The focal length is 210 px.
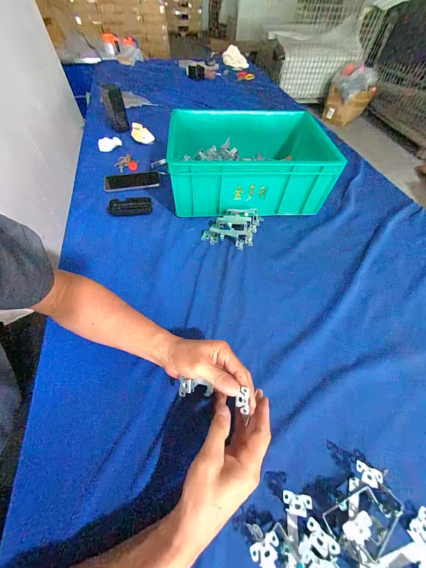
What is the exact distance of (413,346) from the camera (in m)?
0.38

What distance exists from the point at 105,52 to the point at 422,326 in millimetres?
2255

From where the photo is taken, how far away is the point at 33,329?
0.36 metres

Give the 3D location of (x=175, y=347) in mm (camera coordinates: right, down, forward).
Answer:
(-55, 93, 305)

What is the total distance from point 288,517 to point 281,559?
0.04 meters

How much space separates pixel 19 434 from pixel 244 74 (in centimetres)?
181.9

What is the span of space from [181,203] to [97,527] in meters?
0.57

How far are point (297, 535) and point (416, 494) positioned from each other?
17.1 cm

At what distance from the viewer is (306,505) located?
0.813 feet

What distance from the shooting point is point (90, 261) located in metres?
0.55

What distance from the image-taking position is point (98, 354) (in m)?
0.36

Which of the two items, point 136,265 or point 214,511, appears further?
point 136,265

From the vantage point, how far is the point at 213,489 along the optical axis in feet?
0.72

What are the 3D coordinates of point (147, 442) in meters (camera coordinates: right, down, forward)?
(-0.098, 0.239, 0.314)

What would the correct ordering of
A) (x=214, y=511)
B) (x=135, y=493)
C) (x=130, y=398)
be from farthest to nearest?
(x=130, y=398)
(x=135, y=493)
(x=214, y=511)

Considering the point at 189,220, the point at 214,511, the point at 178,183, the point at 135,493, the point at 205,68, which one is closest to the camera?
the point at 214,511

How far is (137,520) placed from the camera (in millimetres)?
249

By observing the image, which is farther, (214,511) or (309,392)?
(309,392)

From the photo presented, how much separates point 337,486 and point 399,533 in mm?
77

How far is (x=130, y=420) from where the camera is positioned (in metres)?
0.33

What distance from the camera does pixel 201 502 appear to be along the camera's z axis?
217 mm

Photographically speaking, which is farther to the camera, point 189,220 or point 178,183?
point 189,220

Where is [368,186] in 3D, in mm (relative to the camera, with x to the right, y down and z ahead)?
(495, -311, 666)
